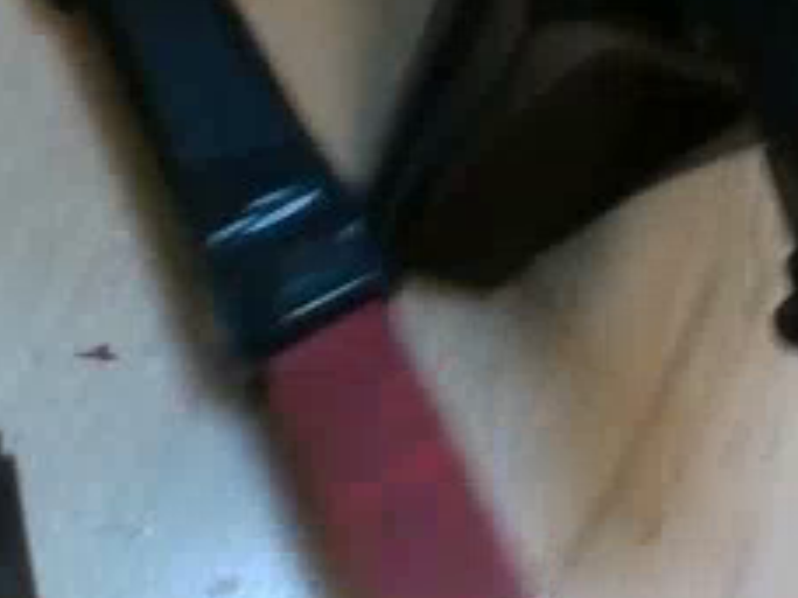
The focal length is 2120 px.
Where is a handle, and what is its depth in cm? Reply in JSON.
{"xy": [292, 253], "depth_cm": 29.8}
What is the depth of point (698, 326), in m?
0.339
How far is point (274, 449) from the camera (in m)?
0.315
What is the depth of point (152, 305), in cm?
31.9
